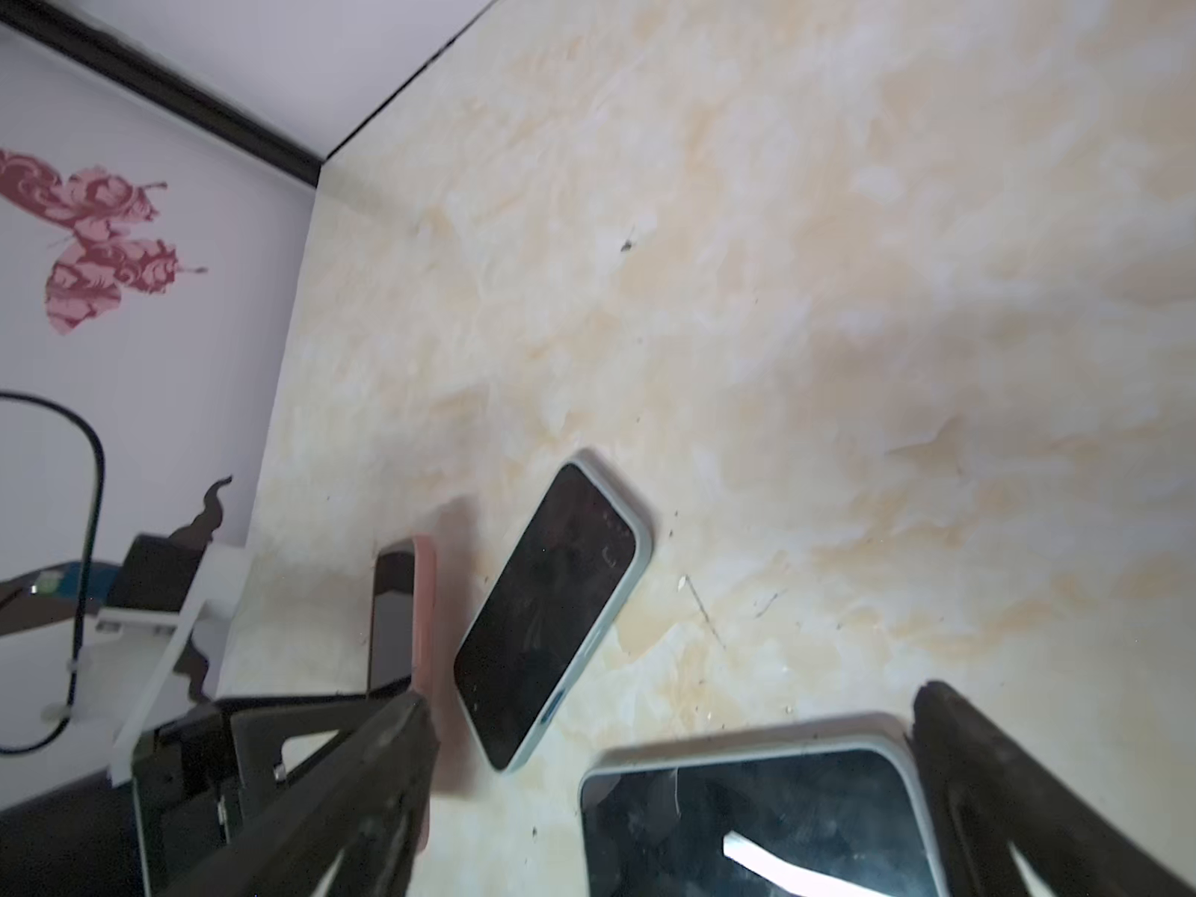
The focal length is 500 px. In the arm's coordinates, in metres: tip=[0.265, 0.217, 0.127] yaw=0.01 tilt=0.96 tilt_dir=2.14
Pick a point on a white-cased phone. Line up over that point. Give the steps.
White-cased phone: pixel (750, 815)
Where the gripper would land: (859, 654)
Error right in the image ≈ -0.042 m
Error up in the image ≈ -0.053 m
Image right, in the arm's axes = (cos(yaw), sin(yaw)) = (cos(0.01), sin(0.01)) = (1.000, 0.010)
Image up, in the arm's axes = (-sin(yaw), cos(yaw)) = (-0.010, 1.000)
Move = error right · image right + error up · image up = -0.042 · (1.000, 0.010) + (-0.053) · (-0.010, 1.000) = (-0.041, -0.053) m
New position = tip + move = (0.265, 0.217) + (-0.041, -0.053) = (0.224, 0.164) m
Length of the move = √((-0.041)² + (-0.053)²) = 0.067 m
Already lined up (within 0.02 m)? 0.067 ≥ 0.02, so no
